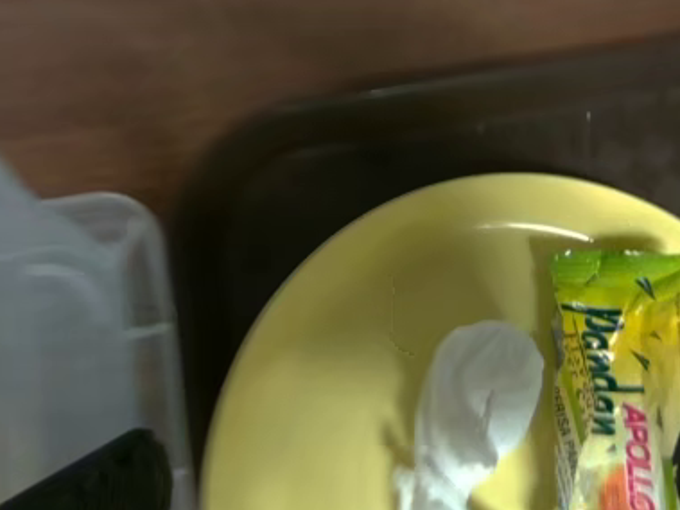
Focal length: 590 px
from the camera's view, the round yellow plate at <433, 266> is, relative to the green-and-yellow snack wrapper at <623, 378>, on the left.
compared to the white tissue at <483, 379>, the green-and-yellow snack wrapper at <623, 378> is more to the right in this shot.
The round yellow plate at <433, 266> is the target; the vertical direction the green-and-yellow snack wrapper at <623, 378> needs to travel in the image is up.
